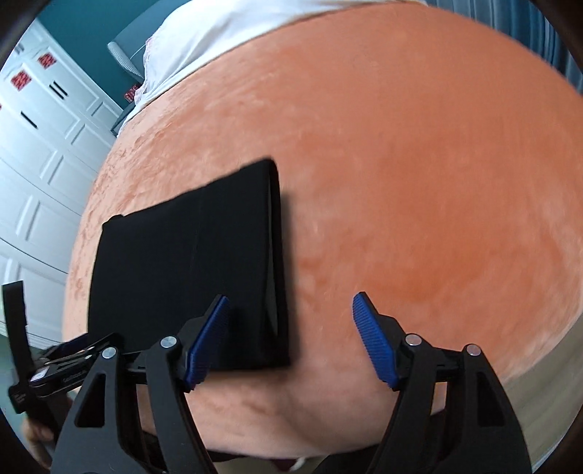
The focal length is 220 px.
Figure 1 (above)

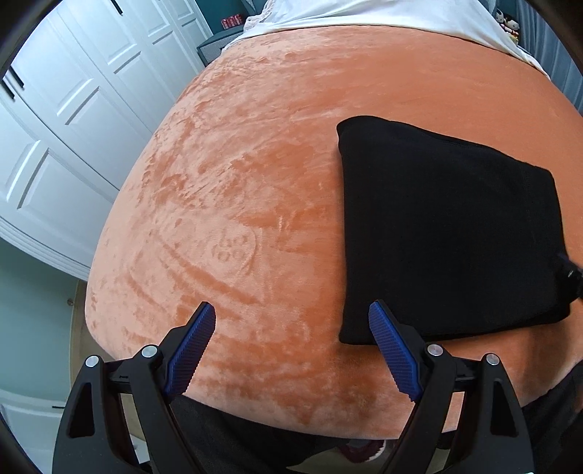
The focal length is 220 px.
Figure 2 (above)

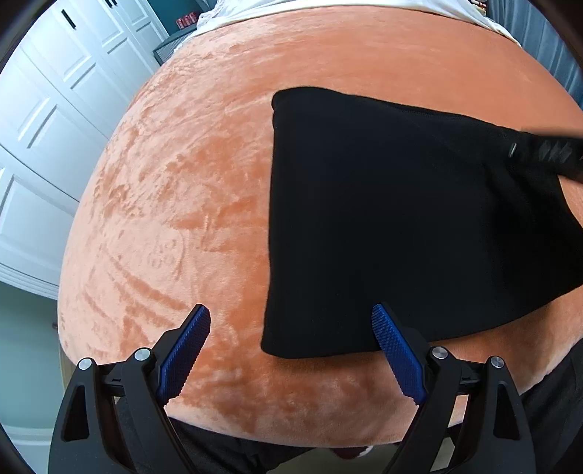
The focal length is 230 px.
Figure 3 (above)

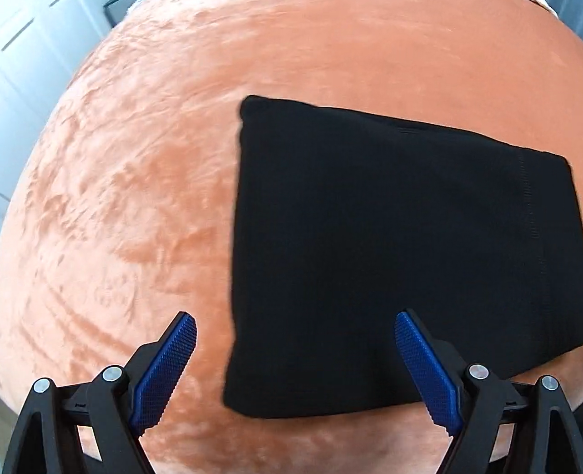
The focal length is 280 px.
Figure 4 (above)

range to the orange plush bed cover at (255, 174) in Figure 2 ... 11.4 in
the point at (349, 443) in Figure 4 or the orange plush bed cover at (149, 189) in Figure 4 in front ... The point at (349, 443) in Figure 4
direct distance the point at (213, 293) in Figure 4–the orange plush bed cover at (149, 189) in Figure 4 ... 5.5 in
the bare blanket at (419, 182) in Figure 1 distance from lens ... 6.6 in
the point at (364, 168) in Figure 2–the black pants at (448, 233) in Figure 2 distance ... 4.3 in
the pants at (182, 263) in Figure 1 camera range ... 6.8 in
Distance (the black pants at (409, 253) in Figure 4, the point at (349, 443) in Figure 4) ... 5.8 in
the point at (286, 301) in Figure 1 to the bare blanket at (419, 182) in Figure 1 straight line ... 5.9 in
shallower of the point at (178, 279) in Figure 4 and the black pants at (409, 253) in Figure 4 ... The black pants at (409, 253) in Figure 4
